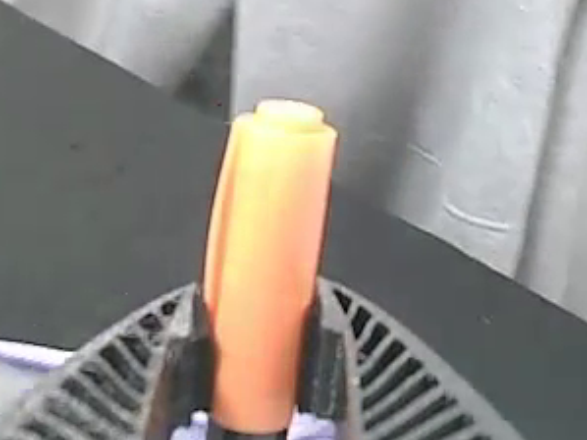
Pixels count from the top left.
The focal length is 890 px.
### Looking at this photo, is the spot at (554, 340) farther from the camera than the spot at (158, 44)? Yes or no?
No.

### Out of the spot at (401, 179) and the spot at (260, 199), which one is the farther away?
The spot at (401, 179).

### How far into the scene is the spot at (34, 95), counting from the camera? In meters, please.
Approx. 0.642 m.

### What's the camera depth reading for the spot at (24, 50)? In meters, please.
Approx. 0.676 m.

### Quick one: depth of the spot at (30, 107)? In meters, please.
Approx. 0.633 m.

